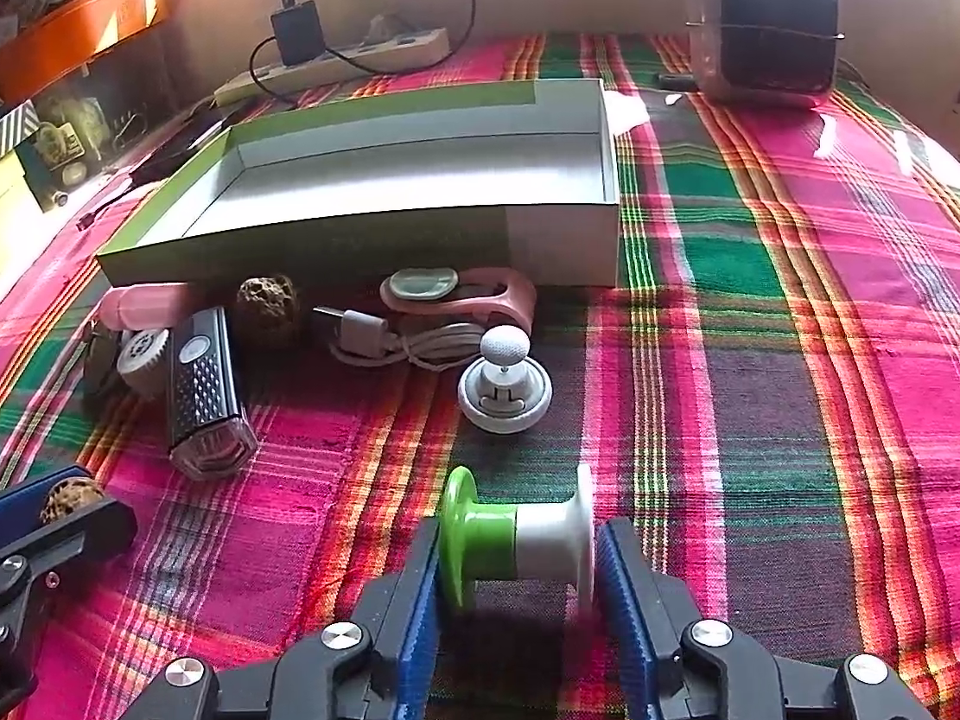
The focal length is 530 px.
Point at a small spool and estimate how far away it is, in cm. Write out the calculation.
Pixel: (486, 539)
Edge pixels: (439, 540), (593, 537)
Size in pixels = sqrt((593 - 439)^2 + (540 - 537)^2) = 154 px
Real size: about 3.1 cm
Distance from the camera = focal length * real size / size in pixels = 530 * 3.1 / 154 = 10.7 cm
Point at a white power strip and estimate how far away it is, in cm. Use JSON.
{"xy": [410, 52], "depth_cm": 41.6}
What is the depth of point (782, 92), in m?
0.30
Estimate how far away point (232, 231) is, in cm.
17.8
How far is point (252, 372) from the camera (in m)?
0.18
